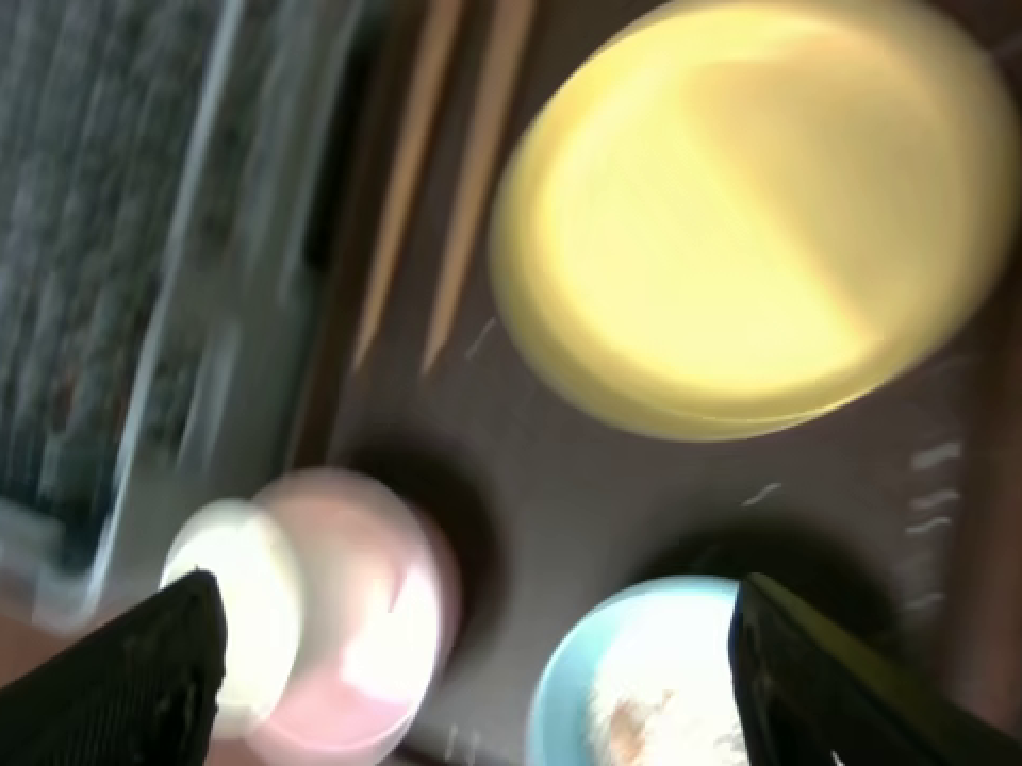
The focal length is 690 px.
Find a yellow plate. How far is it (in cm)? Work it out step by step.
Pixel: (756, 205)
Opposite edges: (495, 220), (1014, 220)
Size in pixels = 1014 - 495 = 519 px
True size ≈ 20.5 cm
Distance from the camera = focal length × true size / size in pixels = 690 × 20.5 / 519 = 27.3 cm
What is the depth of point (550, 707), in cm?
26.6
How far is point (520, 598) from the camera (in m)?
0.313
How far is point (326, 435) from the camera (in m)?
0.365
